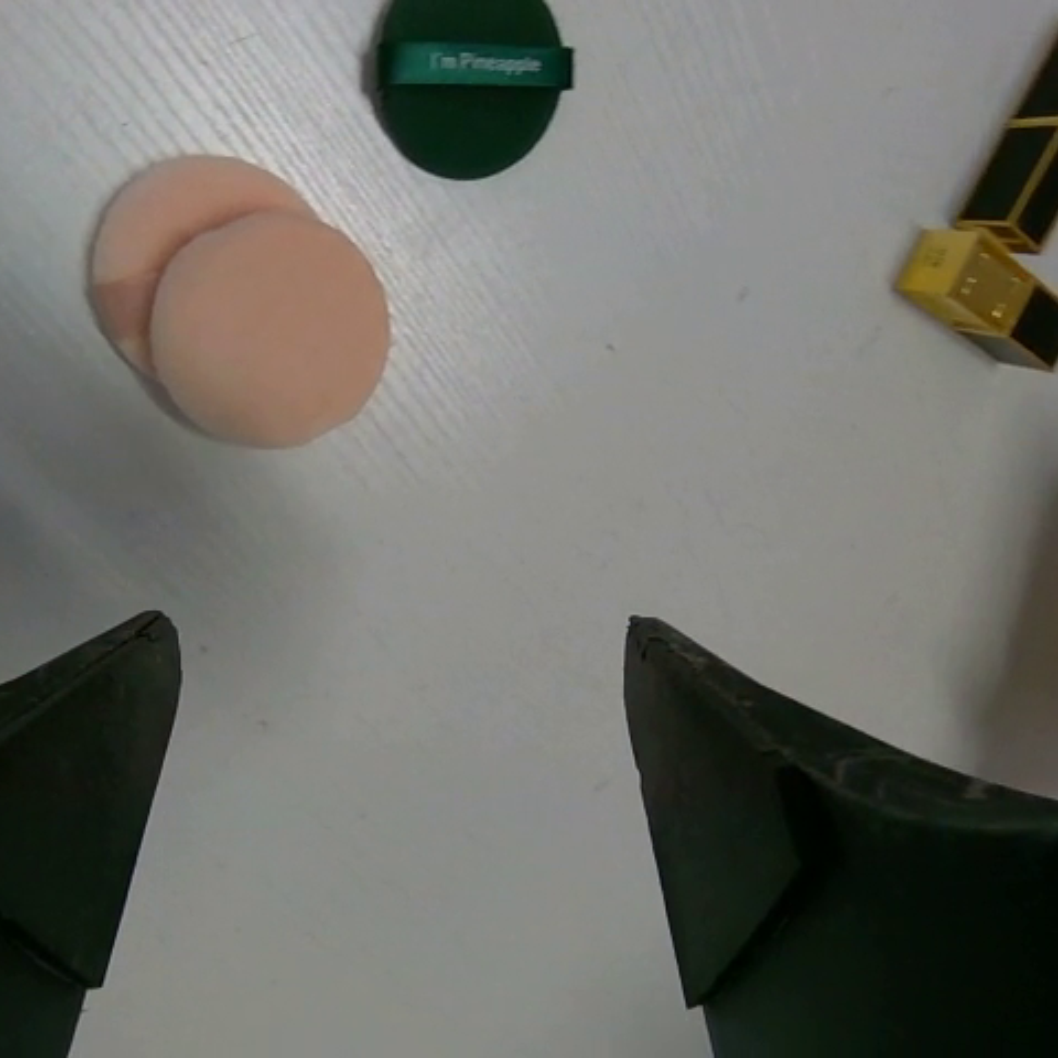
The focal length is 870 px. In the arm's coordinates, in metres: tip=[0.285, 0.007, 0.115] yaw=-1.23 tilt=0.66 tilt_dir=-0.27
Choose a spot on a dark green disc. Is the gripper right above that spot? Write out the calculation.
Dark green disc: pixel (472, 71)
Spot straight below the gripper: (254, 472)
Error right in the image ≈ 0.059 m
Error up in the image ≈ 0.102 m
Image right, in the arm's axes = (cos(yaw), sin(yaw)) = (cos(-1.23), sin(-1.23)) = (0.334, -0.942)
Image up, in the arm's axes = (-sin(yaw), cos(yaw)) = (0.942, 0.334)
Move = error right × image right + error up × image up = 0.059 × (0.334, -0.942) + 0.102 × (0.942, 0.334) = (0.116, -0.022) m
New position = tip + move = (0.285, 0.007) + (0.116, -0.022) = (0.401, -0.015) m
Length of the move = √(0.116² + (-0.022)²) = 0.118 m
Lined up (within 0.02 m)? 0.118 ≥ 0.02, so no
